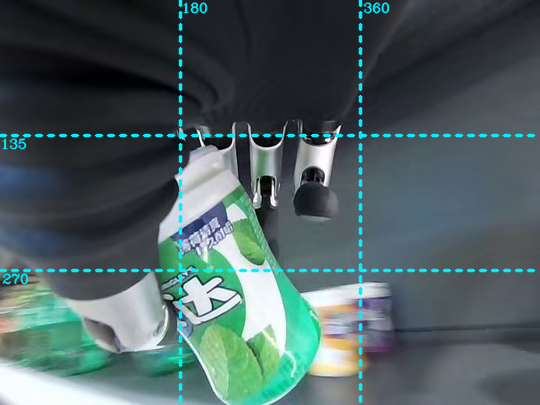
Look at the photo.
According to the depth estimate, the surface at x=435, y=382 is nine inches from the camera.
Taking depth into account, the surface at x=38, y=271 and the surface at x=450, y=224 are sixteen inches apart.
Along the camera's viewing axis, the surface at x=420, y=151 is fourteen inches out.
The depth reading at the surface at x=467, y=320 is twelve inches.
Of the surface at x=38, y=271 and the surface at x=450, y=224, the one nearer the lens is the surface at x=38, y=271.
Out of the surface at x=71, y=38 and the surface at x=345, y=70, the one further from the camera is the surface at x=345, y=70.
